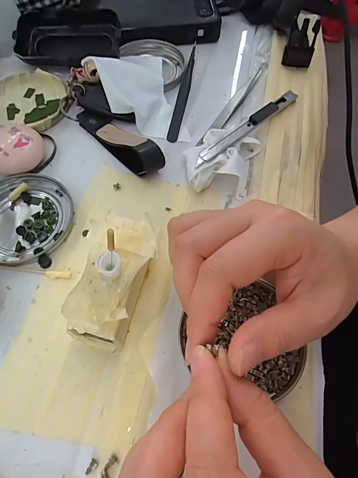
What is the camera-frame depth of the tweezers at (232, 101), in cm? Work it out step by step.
Edge pixels: (264, 60), (202, 143)
Actual size parallel to the image plane ≈ 10.3 cm
Size in the image = √((264 − 202)² + (143 − 60)²) = 104 px
Focal length ≈ 320 px
Depth = focal length × actual size ÷ size in the image = 320 × 10.3 ÷ 104 = 31.7 cm
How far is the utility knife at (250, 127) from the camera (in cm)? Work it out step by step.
Edge pixels: (195, 165), (296, 94)
Actual size parallel to the image plane ≈ 11.2 cm
Size in the image = √((296 − 195)² + (165 − 94)²) = 123 px
Depth = focal length × actual size ÷ size in the image = 320 × 11.2 ÷ 123 = 29.1 cm
